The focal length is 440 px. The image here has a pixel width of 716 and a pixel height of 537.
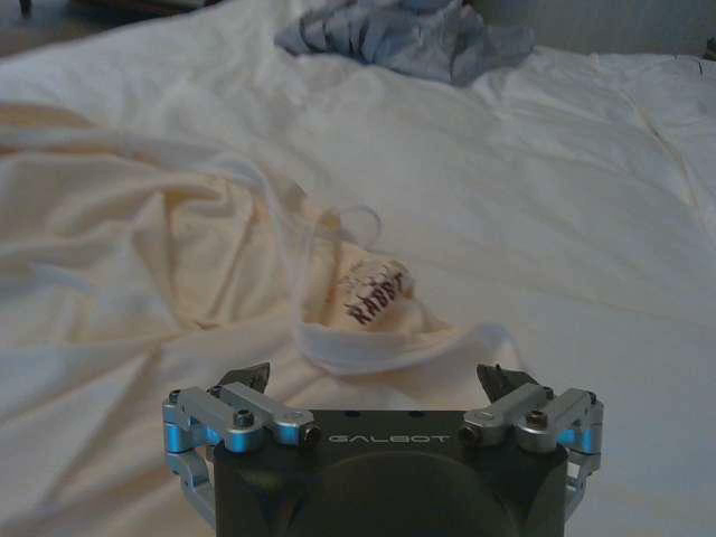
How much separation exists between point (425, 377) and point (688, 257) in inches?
13.57

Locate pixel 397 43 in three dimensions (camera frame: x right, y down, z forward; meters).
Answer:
(0.091, -0.461, 0.881)

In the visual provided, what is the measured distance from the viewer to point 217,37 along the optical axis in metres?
0.91

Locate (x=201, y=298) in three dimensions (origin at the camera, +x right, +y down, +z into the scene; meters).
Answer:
(-0.115, 0.021, 0.335)

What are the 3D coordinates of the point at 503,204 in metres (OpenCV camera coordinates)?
(0.172, -0.076, 0.500)

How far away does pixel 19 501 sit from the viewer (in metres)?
0.21

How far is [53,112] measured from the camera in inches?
19.94

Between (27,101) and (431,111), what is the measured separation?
1.844ft

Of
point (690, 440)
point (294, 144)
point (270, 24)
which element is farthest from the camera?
point (270, 24)

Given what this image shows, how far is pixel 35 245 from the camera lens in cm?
35.1

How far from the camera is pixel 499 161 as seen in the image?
57.9 cm

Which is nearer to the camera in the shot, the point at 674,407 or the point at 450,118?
the point at 674,407

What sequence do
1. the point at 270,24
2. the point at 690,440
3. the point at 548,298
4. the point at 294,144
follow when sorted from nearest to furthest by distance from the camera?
the point at 690,440 < the point at 548,298 < the point at 294,144 < the point at 270,24

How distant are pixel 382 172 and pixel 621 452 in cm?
37.2

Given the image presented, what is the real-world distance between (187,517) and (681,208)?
606 mm

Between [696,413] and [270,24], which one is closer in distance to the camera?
[696,413]

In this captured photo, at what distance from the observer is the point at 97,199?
39.3 centimetres

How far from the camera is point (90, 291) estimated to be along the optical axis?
1.058ft

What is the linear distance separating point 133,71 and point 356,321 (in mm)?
611

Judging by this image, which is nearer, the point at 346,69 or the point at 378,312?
the point at 378,312

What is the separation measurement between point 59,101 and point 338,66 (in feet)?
1.55

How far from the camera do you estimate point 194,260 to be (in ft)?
1.20

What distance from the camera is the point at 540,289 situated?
39.2 cm
